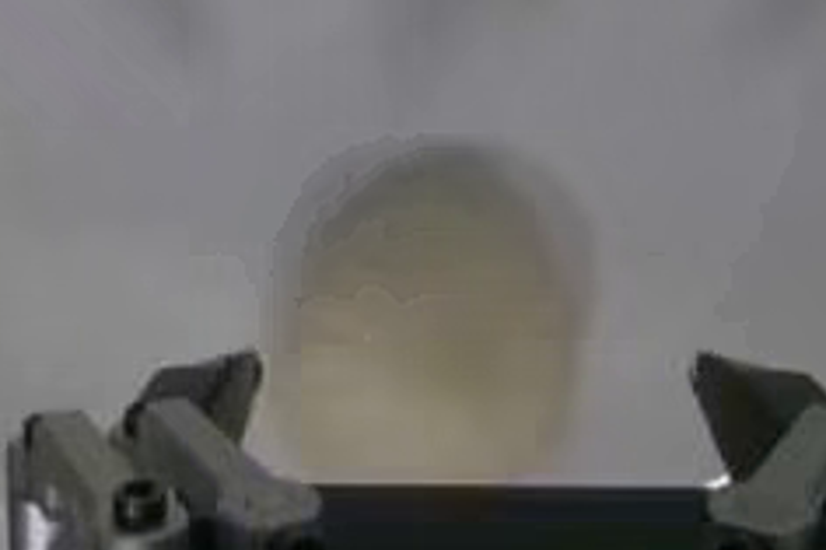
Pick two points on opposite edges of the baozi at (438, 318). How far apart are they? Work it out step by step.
True span ≈ 8.1 cm
Opposite edges: (285, 318), (575, 318)
Apparent span = 575 - 285 = 290 px
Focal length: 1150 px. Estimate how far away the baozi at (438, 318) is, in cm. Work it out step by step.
Distance = focal length × true span / apparent span = 1150 × 8.1 / 290 = 32.1 cm
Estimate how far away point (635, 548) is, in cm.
15.4
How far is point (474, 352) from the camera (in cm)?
31.5
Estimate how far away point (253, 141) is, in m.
0.31
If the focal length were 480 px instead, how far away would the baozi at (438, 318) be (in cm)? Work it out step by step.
Distance = focal length × true span / apparent span = 480 × 8.1 / 290 = 13.4 cm
